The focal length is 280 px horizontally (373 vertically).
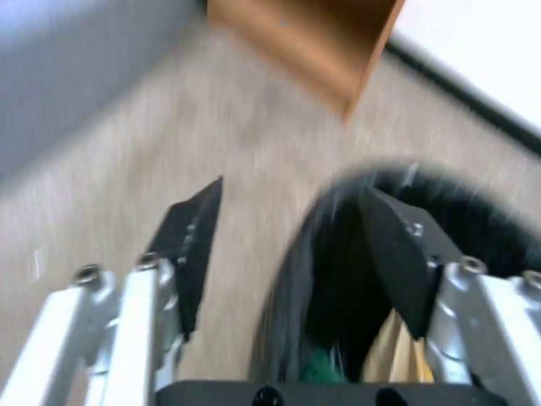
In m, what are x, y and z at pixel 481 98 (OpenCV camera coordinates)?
(0.608, -0.223, 0.787)

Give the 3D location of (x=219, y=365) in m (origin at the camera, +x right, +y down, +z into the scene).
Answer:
(-0.070, 0.167, 0.371)

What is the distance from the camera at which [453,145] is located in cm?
73.3

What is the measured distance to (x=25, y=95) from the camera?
1.170 feet

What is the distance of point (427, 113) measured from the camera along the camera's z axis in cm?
76.8

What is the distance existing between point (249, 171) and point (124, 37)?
0.902 ft

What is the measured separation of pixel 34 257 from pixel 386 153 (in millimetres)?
675

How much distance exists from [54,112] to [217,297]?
319 millimetres

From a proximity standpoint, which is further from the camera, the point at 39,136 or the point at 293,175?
the point at 293,175

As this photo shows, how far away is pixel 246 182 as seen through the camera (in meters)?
0.512

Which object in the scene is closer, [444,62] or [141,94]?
[141,94]

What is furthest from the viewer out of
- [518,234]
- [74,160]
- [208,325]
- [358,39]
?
[358,39]

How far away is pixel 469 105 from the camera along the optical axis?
81.0 centimetres

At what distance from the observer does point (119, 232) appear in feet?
1.355

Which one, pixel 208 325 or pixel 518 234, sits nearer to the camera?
pixel 518 234

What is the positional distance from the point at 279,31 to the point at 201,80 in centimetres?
20.3

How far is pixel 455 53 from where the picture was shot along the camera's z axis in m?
0.762

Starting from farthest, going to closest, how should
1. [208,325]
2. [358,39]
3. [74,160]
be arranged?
[358,39], [74,160], [208,325]

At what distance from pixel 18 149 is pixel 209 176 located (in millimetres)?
273

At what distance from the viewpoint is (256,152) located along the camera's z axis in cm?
54.9

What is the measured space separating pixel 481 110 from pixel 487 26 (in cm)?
18.3

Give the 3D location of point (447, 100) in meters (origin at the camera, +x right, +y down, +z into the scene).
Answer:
(0.529, -0.229, 0.819)

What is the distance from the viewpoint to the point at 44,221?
0.392m
